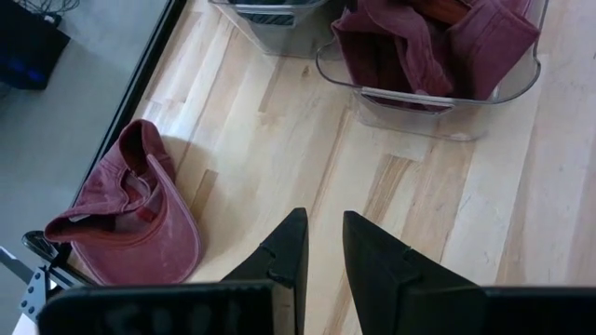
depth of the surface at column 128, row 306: 36 millimetres.
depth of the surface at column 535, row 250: 263 millimetres.
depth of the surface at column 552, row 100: 290 millimetres.
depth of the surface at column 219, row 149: 413 millimetres.
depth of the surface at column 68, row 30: 2433 millimetres.
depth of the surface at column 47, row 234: 382 millimetres.
